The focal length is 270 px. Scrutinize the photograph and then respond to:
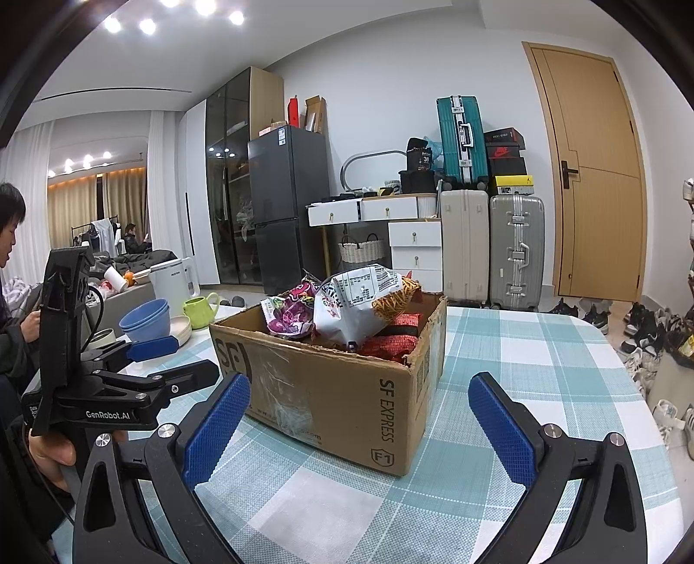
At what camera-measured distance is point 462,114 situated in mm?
1262

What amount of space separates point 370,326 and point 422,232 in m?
1.561

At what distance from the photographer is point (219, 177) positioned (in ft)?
7.581

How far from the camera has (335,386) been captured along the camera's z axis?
0.538 feet

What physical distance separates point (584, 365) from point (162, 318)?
874 millimetres

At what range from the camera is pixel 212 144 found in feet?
7.208

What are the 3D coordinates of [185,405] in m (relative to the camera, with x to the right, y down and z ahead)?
(-0.225, 0.136, 0.271)

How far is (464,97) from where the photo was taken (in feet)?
3.982

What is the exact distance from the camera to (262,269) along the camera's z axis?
2.303 m

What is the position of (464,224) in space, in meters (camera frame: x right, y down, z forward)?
(0.637, -0.460, 1.487)

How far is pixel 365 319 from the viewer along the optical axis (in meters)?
0.181

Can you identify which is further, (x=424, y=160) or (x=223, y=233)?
(x=223, y=233)

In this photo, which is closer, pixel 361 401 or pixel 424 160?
pixel 361 401

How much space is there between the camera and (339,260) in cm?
223.7

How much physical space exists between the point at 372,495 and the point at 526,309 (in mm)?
1651

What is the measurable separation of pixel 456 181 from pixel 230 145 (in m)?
2.179

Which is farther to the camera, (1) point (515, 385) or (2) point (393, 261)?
(2) point (393, 261)

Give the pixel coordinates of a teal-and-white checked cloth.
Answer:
[512,390]
